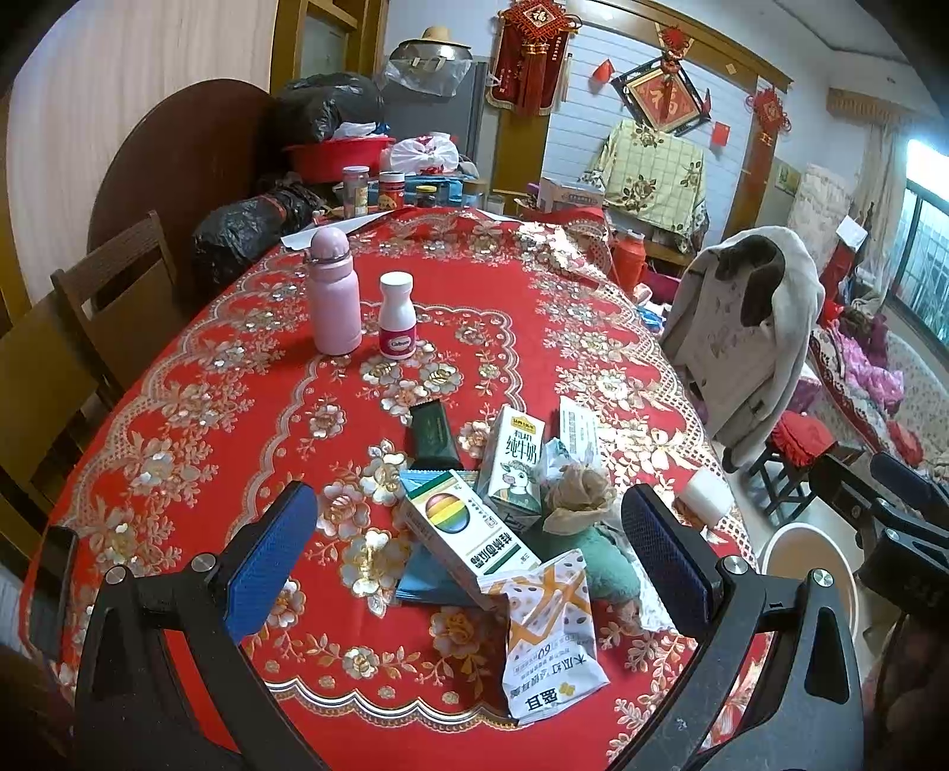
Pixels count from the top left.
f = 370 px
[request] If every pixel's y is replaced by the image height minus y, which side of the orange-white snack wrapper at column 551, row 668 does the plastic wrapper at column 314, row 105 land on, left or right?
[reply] left
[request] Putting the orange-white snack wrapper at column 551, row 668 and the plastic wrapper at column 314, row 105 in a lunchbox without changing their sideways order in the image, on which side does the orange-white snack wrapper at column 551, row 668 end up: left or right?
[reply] right
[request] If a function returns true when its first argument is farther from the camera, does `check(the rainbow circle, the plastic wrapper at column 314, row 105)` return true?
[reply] no
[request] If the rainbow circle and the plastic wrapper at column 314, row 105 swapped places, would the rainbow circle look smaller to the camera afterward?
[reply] yes
